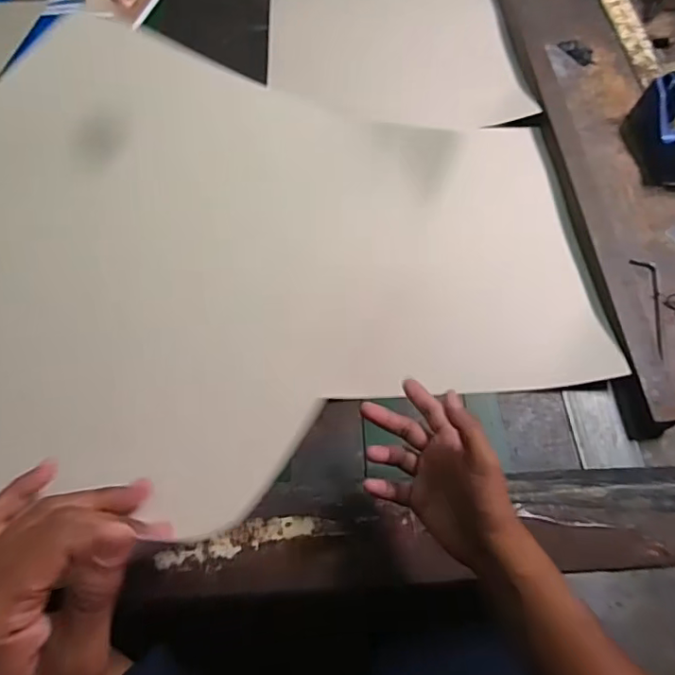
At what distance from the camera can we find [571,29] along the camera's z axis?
946mm

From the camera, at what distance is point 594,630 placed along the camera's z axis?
40.7 centimetres

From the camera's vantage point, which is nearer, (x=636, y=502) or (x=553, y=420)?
(x=636, y=502)

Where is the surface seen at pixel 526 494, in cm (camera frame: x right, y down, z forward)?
(20.2, 16.3, 57.6)

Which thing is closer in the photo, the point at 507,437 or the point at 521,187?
the point at 507,437

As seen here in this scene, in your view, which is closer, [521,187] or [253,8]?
[521,187]

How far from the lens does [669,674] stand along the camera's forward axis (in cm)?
122.1

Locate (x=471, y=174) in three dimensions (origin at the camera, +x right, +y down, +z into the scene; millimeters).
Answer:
(210, -259, 799)

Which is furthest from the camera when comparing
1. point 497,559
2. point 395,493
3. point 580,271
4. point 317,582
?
point 580,271

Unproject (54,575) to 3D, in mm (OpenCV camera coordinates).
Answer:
(-129, 106, 261)

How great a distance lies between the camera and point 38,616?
25.9 cm

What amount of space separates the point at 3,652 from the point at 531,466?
505mm

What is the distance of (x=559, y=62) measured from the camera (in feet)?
2.94

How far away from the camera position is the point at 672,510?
566mm

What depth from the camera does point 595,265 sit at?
690mm

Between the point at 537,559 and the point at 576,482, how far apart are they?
181 mm

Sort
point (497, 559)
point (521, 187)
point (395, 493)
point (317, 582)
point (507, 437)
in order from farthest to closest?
point (521, 187), point (507, 437), point (317, 582), point (395, 493), point (497, 559)

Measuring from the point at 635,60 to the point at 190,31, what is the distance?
839mm

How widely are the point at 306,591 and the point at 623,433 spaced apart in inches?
15.51

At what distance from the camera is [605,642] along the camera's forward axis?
409 millimetres

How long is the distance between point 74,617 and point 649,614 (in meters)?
1.38

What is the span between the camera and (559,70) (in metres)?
0.90

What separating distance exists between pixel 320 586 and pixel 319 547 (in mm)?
37
